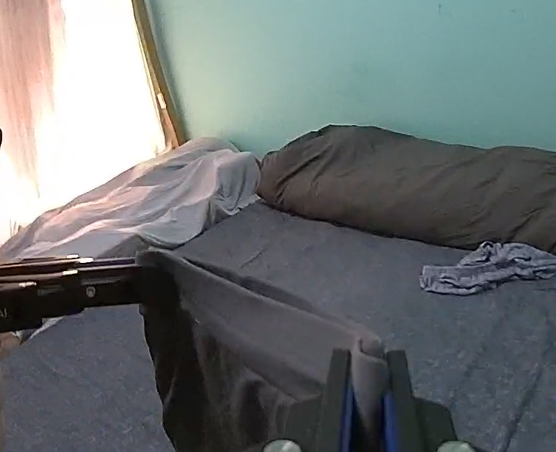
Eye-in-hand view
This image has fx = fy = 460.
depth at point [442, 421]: 85 millimeters
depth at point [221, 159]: 1782 millimeters
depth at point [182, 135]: 2308 millimeters
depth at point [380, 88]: 1436 millimeters
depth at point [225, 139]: 2087 millimeters
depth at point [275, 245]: 1310 millimeters
